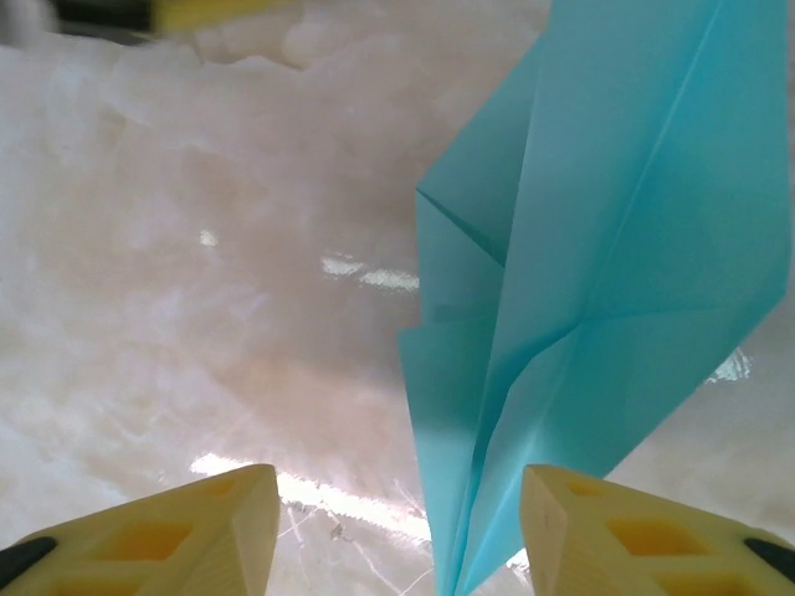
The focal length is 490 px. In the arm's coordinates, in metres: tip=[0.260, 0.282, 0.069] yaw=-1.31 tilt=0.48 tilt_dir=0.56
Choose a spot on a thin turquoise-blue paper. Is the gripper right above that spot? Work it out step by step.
Thin turquoise-blue paper: pixel (603, 217)
Going straight down, the gripper lands at: (426, 423)
Error right in the image ≈ 0.049 m
Error up in the image ≈ 0.059 m
Image right, in the arm's axes = (cos(yaw), sin(yaw)) = (cos(-1.31), sin(-1.31)) = (0.258, -0.966)
Image up, in the arm's axes = (-sin(yaw), cos(yaw)) = (0.966, 0.258)
Move = error right · image right + error up · image up = 0.049 · (0.258, -0.966) + 0.059 · (0.966, 0.258) = (0.070, -0.032) m
New position = tip + move = (0.260, 0.282) + (0.070, -0.032) = (0.330, 0.250) m
Length of the move = √(0.070² + (-0.032)²) = 0.077 m
Lined up (within 0.02 m)? 0.077 ≥ 0.02, so no
